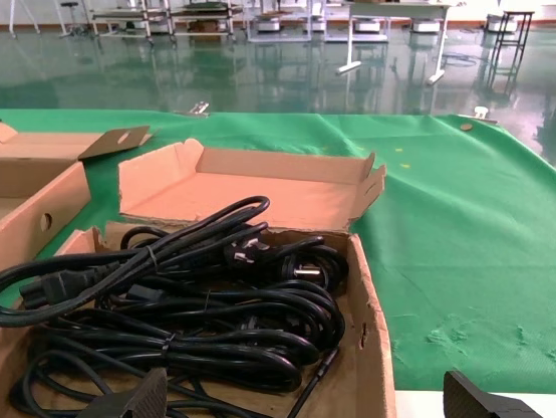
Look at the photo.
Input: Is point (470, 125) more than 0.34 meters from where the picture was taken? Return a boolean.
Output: true
